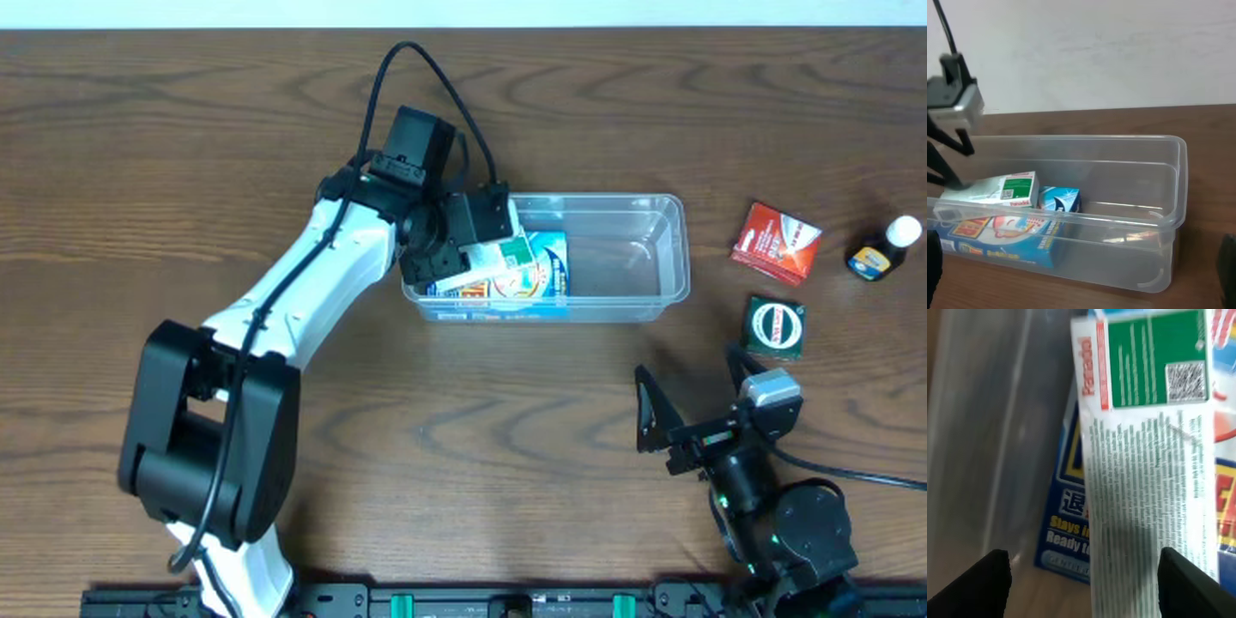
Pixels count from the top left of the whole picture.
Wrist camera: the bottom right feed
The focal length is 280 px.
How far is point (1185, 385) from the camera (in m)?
0.099
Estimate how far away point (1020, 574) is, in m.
0.190
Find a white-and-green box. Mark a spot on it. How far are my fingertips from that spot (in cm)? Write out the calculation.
Where the fingertips would meet: at (1074, 562), depth ≈ 9.5 cm
White-and-green box: at (1144, 481), depth ≈ 10.3 cm
Forward = object depth − fingertip depth = 10.3 − 9.5 = 0.8 cm
Right of the fingertips ≈ 2.6 cm
Down from the fingertips ≈ -2.7 cm
Distance = √(forward² + right² + down²) = √(0.8² + 2.6² + (-2.7)²) = 3.8 cm
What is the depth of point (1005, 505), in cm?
18.8
